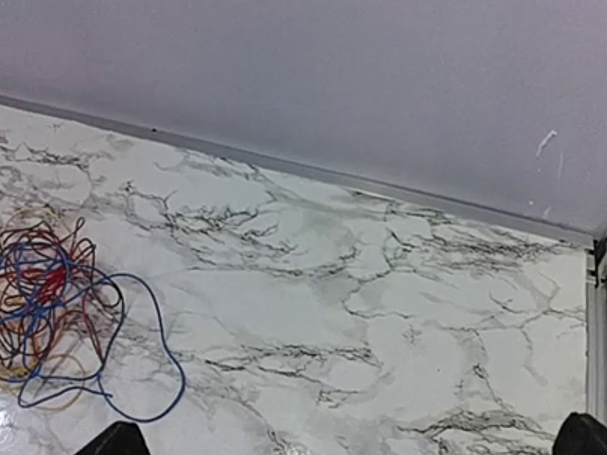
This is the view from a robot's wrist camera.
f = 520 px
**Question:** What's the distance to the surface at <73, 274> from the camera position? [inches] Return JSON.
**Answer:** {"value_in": 17.1}

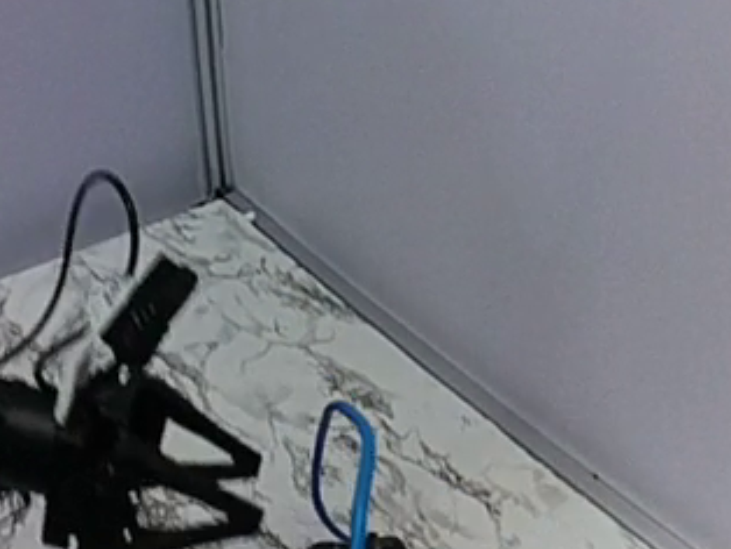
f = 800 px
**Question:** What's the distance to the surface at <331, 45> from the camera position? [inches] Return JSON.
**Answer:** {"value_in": 30.4}

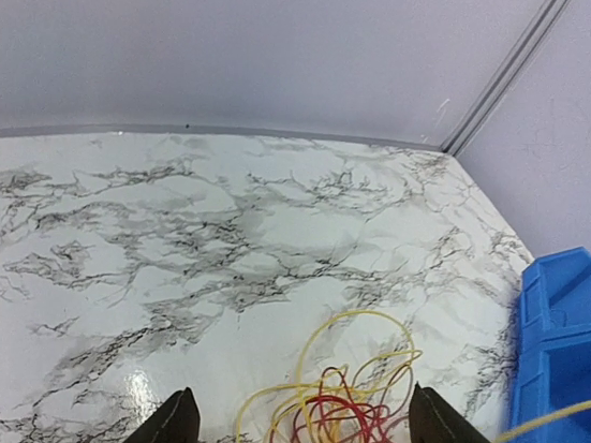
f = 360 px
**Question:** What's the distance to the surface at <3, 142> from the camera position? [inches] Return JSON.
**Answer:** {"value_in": 10.9}

